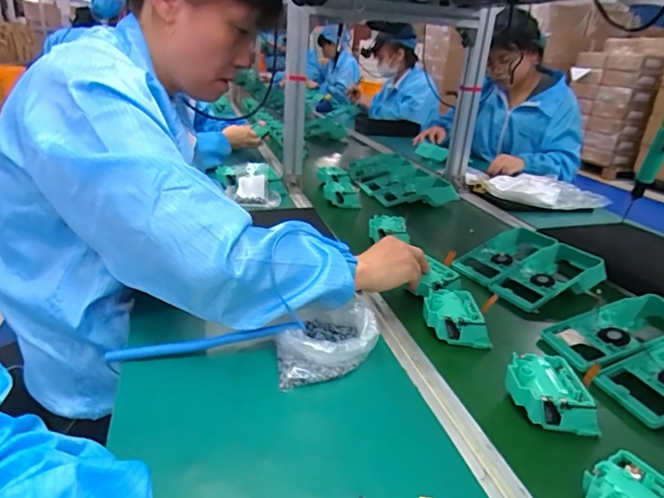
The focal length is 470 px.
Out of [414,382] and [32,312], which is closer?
[414,382]

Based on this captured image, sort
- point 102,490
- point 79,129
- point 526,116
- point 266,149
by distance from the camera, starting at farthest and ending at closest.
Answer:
1. point 526,116
2. point 266,149
3. point 79,129
4. point 102,490

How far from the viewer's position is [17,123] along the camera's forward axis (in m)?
0.519

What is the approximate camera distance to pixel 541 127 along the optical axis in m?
1.651

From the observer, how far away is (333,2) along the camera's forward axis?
3.394ft

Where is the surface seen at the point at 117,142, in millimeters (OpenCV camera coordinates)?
(-227, -112, 488)

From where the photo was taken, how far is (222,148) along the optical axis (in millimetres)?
1258

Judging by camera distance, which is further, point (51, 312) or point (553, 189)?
point (553, 189)

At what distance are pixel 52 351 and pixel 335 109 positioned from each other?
7.897 ft

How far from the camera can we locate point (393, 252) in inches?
24.27

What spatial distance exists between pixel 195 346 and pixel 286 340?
102mm

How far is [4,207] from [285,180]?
25.31 inches

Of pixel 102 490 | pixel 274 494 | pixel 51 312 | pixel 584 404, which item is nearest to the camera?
pixel 102 490

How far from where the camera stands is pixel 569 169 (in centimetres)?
151.9

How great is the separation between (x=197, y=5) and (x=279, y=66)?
19.05 inches

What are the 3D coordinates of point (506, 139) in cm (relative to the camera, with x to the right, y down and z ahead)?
(61.9, -38.9, 169.4)

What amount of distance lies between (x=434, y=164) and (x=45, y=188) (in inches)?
50.77

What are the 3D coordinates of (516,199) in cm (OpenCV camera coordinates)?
(45.6, -12.2, 117.8)

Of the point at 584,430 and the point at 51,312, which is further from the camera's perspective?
the point at 51,312

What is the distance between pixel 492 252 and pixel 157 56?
24.42 inches

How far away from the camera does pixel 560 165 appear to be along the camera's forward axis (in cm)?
151.4

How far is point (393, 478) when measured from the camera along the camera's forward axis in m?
0.390

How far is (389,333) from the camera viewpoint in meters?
0.593
